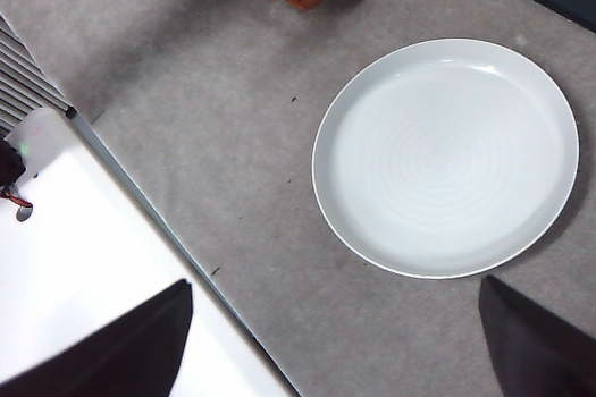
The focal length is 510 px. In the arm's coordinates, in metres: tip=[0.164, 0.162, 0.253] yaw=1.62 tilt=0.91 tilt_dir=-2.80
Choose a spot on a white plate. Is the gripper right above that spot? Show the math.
White plate: at (446, 159)
Where the gripper would land: (465, 383)
Offset right in the picture ~ 0.005 m (as if seen from straight overhead; perspective puts the point's pixel left of the landing spot)
Offset up in the picture ~ 0.150 m
Picture right, in the arm's axes = (cos(yaw), sin(yaw)) = (cos(1.62), sin(1.62)) = (-0.049, 0.999)
Picture up, in the arm's axes = (-sin(yaw), cos(yaw)) = (-0.999, -0.049)
Move = offset right * picture right + offset up * picture up = 0.005 * (-0.049, 0.999) + 0.150 * (-0.999, -0.049) = (-0.150, -0.002) m
Goal = tip + move = (0.164, 0.162) + (-0.150, -0.002) = (0.014, 0.160) m
Length of the move = sqrt((-0.150)**2 + (-0.002)**2) = 0.150 m
Lined up (within 0.02 m)? 0.150 >= 0.02, so no
